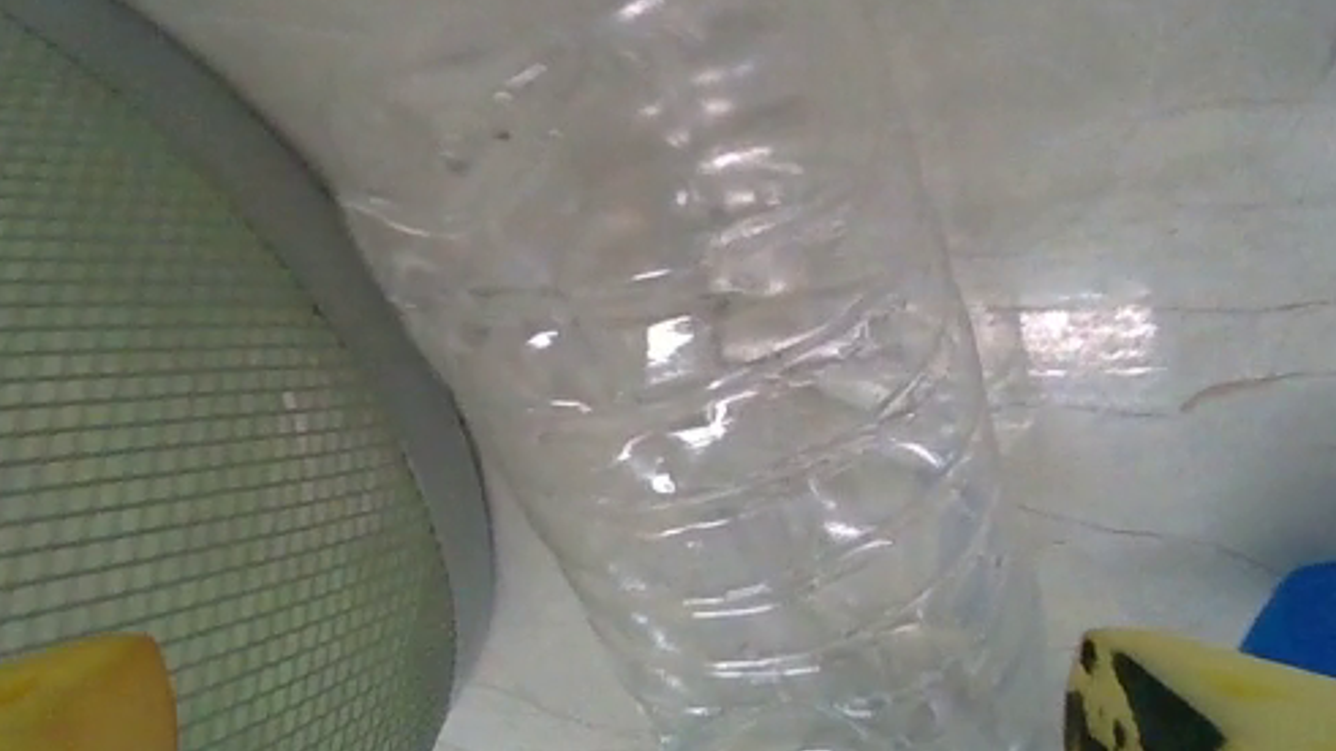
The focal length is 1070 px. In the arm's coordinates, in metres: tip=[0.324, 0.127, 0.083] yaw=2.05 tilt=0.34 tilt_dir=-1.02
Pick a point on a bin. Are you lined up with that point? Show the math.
Bin: at (14, 365)
Going straight down, the gripper lands at: (781, 308)
Gap right in the image: about -0.080 m
Gap up in the image: about 0.009 m, after correcting for the viewing angle (in raw pixels, the point is below the landing spot)
Image right, in the arm's axes = (cos(yaw), sin(yaw)) = (cos(2.05), sin(2.05)) = (-0.461, 0.887)
Image up, in the arm's axes = (-sin(yaw), cos(yaw)) = (-0.887, -0.461)
Move = gap right * image right + gap up * image up = -0.080 * (-0.461, 0.887) + 0.009 * (-0.887, -0.461) = (0.029, -0.075) m
New position = tip + move = (0.324, 0.127) + (0.029, -0.075) = (0.353, 0.052) m
Length of the move = sqrt(0.029^2 + (-0.075)^2) = 0.080 m
Lined up (within 0.02 m)? 0.080 >= 0.02, so no
